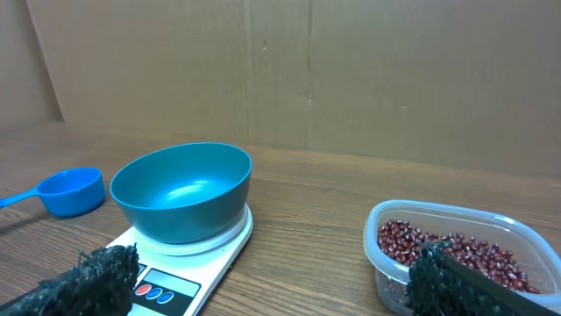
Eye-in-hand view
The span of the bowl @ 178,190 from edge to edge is 13.6 centimetres.
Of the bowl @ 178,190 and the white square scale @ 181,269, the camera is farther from the bowl.
